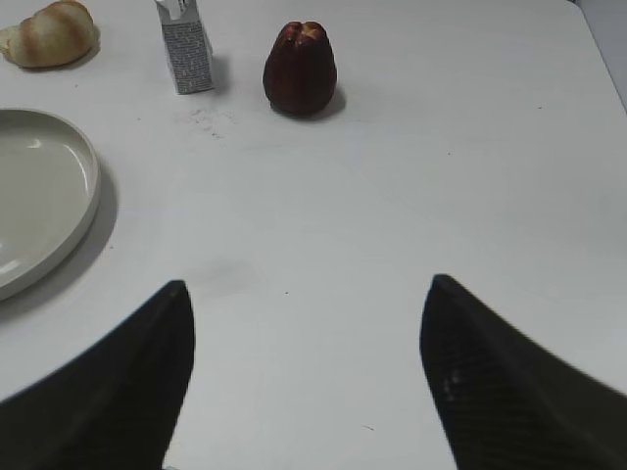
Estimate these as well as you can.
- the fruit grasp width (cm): 7.4
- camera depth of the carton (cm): 49.3
